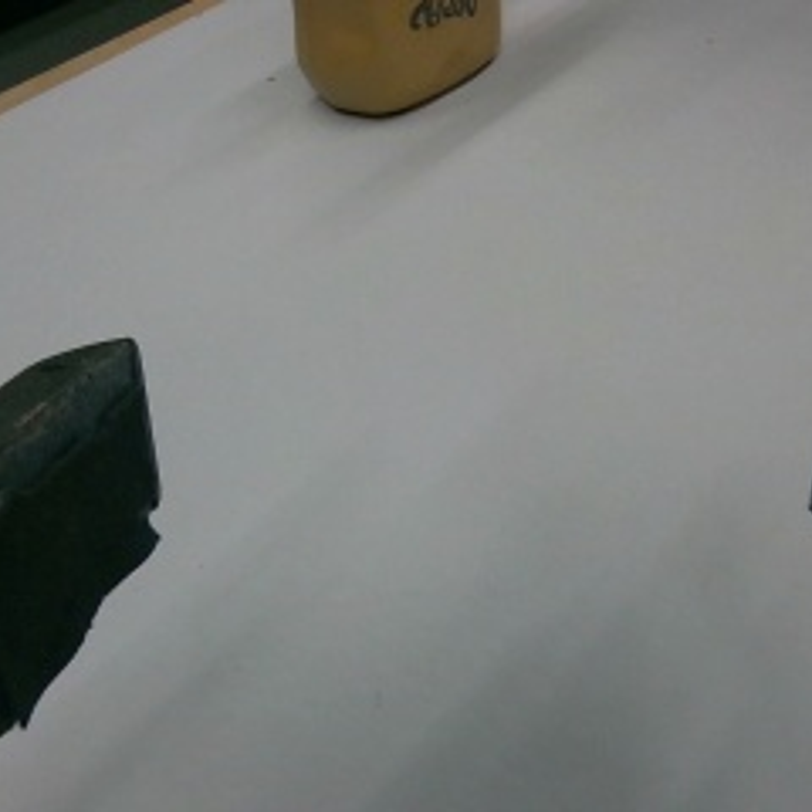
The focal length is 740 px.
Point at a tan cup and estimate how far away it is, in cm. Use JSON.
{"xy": [390, 52], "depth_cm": 26.7}
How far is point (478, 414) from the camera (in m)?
0.175
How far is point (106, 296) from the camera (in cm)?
23.9
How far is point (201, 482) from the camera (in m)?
0.176
